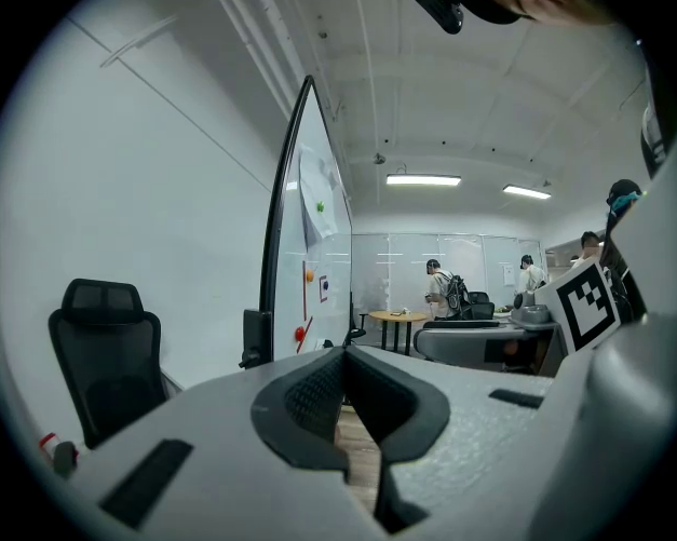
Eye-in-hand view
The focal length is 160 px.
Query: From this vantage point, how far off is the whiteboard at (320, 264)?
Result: 457 millimeters
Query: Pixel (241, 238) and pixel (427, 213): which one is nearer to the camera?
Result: pixel (241, 238)
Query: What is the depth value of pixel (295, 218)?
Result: 286 millimeters
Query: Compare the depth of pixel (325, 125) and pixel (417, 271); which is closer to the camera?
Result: pixel (325, 125)
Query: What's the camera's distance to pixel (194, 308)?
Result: 859 millimeters
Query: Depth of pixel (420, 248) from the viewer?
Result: 3357 millimeters
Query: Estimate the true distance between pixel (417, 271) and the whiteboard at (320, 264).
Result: 3357 millimeters
